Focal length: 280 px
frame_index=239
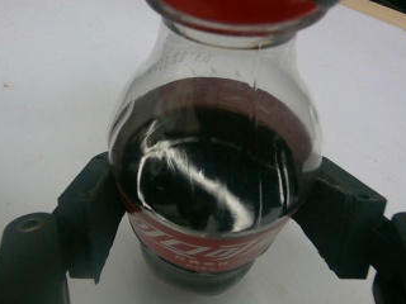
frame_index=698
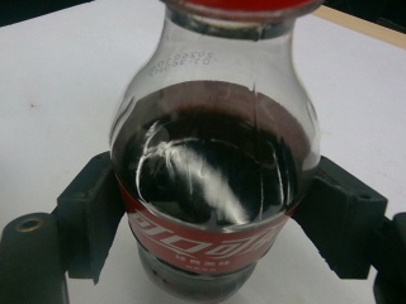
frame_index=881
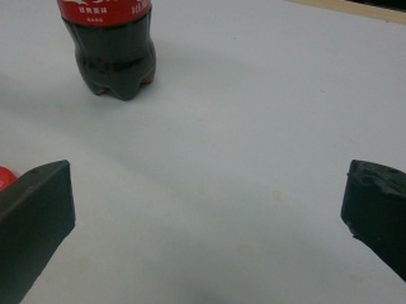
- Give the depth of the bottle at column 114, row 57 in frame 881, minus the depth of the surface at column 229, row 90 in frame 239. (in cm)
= 11.9
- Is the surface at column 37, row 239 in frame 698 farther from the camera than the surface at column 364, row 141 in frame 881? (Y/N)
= N
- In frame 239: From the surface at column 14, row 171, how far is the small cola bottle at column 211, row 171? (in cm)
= 19.2
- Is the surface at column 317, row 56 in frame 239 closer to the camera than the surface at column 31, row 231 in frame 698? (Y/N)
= N
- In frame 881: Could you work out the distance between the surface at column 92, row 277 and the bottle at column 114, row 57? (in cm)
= 14.0
